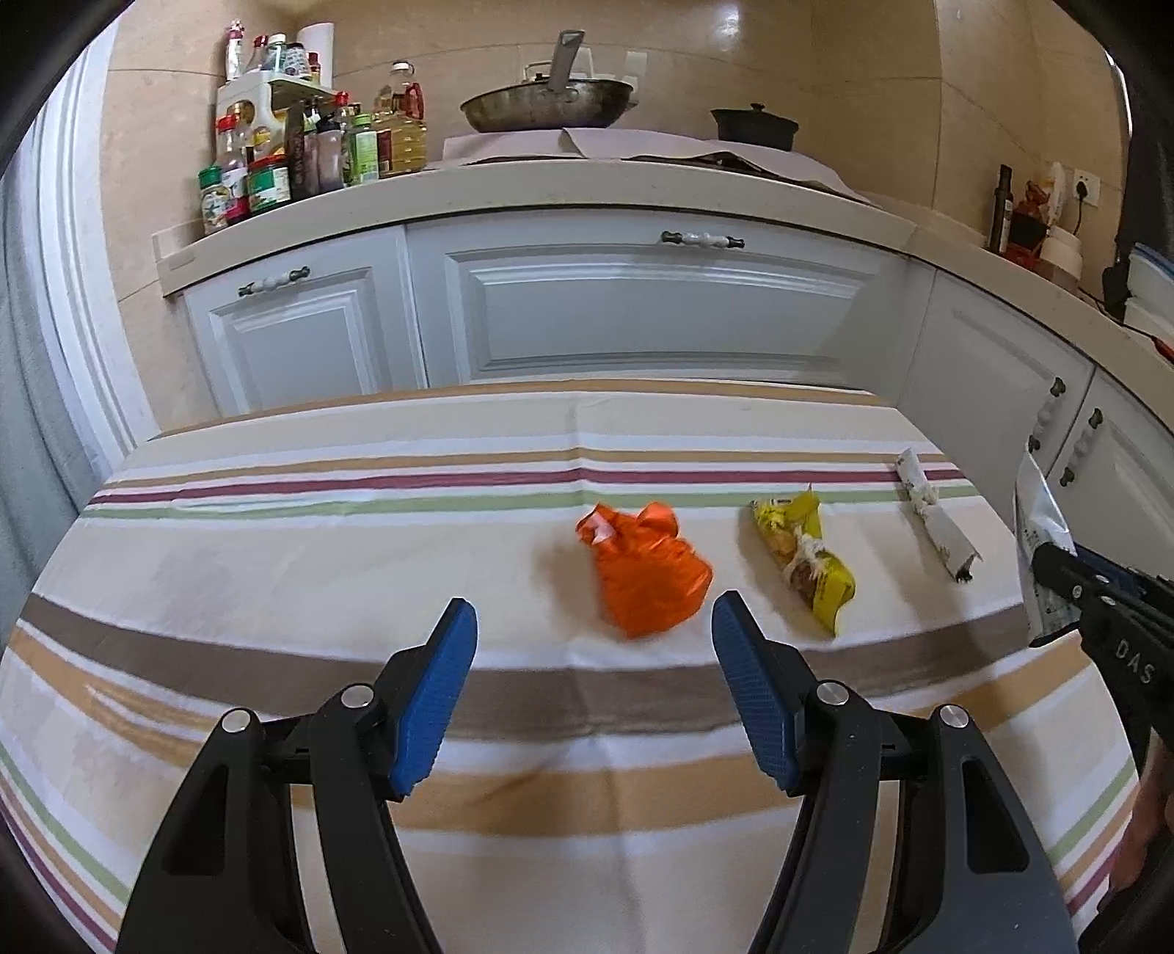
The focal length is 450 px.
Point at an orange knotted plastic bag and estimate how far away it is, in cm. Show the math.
Position in the image: (654, 581)
Edges: (600, 585), (682, 539)
Apparent size = sqrt((682 - 600)^2 + (585 - 539)^2) = 94 px
Real size: about 3.6 cm
Depth = focal length * real size / apparent size = 450 * 3.6 / 94 = 17.2 cm
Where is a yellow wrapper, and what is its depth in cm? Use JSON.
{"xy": [817, 574], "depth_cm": 17.3}
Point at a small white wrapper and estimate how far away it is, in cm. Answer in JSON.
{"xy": [952, 544], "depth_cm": 18.8}
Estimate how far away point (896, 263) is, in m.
0.569
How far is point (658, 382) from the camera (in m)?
0.344
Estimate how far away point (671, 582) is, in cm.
15.8
